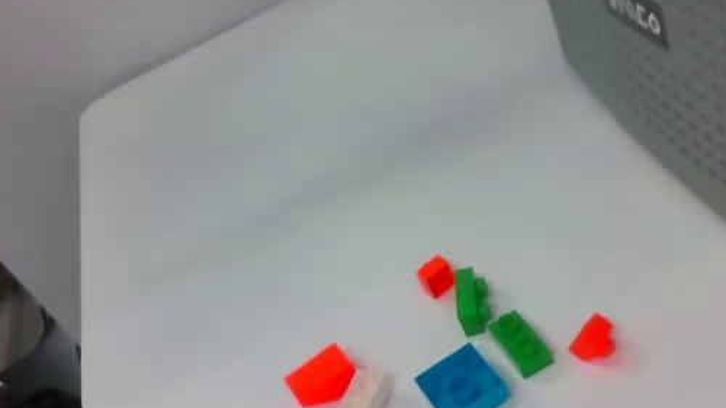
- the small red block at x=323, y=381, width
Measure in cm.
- 3.1 cm.
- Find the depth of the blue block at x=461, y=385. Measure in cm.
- 39.4 cm.
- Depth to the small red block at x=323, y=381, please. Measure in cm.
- 42.4 cm.
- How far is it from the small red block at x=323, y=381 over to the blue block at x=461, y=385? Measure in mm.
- 69 mm.
